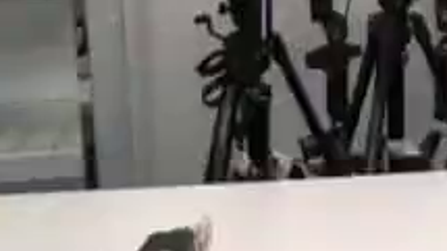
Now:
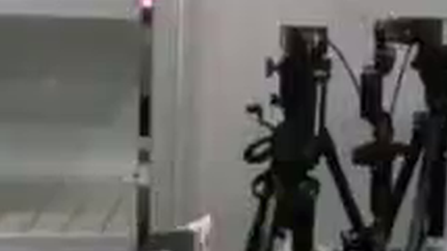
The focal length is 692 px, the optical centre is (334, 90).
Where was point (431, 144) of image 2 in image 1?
[386, 44]
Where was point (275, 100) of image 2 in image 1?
[223, 9]
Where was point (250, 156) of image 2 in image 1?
[203, 69]
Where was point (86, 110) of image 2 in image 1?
[28, 32]
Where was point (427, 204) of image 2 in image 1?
[385, 105]
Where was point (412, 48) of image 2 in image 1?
out of view
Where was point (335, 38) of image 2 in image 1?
out of view
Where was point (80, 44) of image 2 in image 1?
out of view
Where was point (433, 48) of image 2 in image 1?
out of view
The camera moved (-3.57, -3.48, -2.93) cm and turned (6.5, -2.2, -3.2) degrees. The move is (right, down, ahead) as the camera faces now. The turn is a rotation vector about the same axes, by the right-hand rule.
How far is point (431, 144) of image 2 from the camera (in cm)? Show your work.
In image 1: (386, 44)
Lens distortion: small
With the camera's turn undone = (386, 44) rotated by (-6.5, 2.2, 3.2) degrees = (413, 126)
Parallax in x = 413 - 431 = -18 px
Pixels from centre = 413 - 334 = 79 px
Depth = (focal length × move right - pixels from centre × move ahead) / parallax = (692 × (-3.57) - 79 × (-2.93)) / (-18) = (-2470.44 - (-231.47)) / (-18) = -2238.97 / (-18) = 124.4 cm
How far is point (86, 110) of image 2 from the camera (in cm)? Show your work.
In image 1: (28, 32)
Lens distortion: small
With the camera's turn undone = (28, 32) rotated by (-6.5, 2.2, 3.2) degrees = (62, 95)
Parallax in x = 62 - 86 = -24 px
Pixels from centre = 62 - 334 = -272 px
Depth = (focal length × move right - pixels from centre × move ahead) / parallax = (692 × (-3.57) - (-272) × (-2.93)) / (-24) = (-2470.44 - 796.96) / (-24) = -3267.4 / (-24) = 136.1 cm
